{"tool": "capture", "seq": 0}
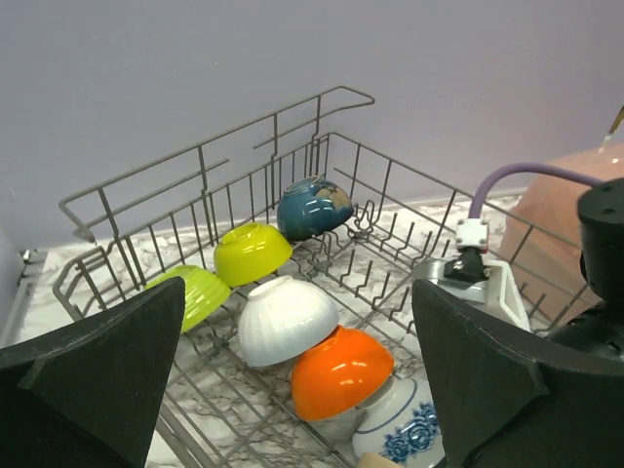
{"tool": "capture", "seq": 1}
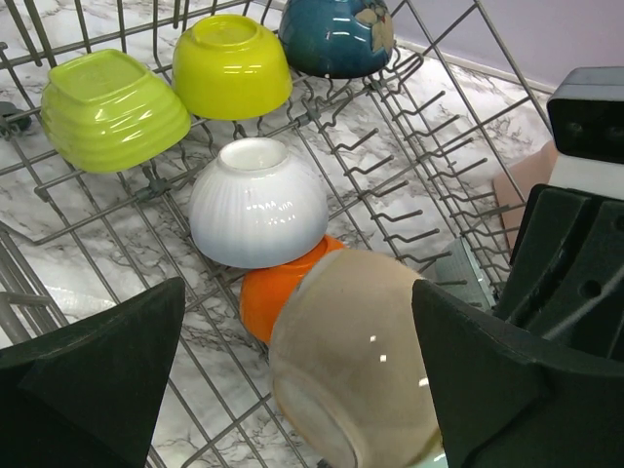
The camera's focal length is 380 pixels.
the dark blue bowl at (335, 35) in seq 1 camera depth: 35.4 cm
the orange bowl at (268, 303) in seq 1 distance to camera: 29.5 cm
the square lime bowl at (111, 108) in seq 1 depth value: 27.1 cm
